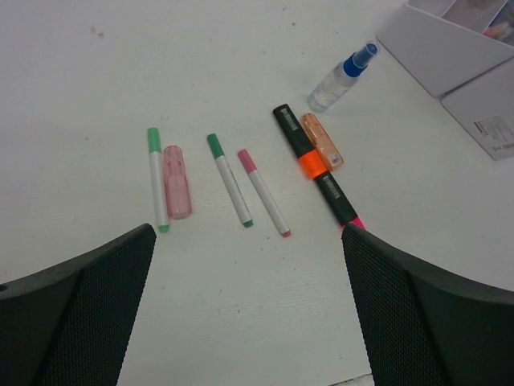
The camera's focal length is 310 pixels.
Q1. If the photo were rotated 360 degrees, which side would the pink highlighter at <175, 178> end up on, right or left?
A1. left

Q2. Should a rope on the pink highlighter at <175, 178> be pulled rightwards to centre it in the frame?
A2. yes

